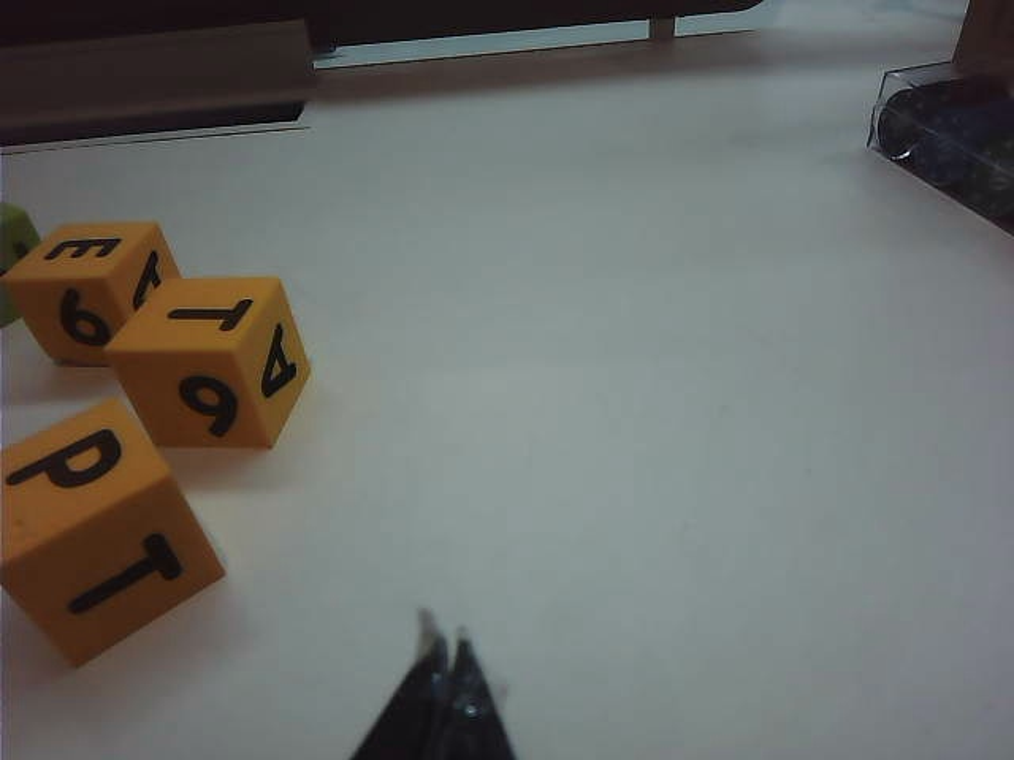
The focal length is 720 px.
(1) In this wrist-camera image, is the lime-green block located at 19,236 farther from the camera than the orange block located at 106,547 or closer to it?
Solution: farther
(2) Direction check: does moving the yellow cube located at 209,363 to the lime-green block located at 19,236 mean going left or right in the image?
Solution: left
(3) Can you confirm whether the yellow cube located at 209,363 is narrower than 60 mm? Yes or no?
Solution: no
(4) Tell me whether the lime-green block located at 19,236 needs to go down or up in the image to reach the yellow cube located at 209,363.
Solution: down
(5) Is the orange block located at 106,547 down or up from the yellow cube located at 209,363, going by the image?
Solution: down
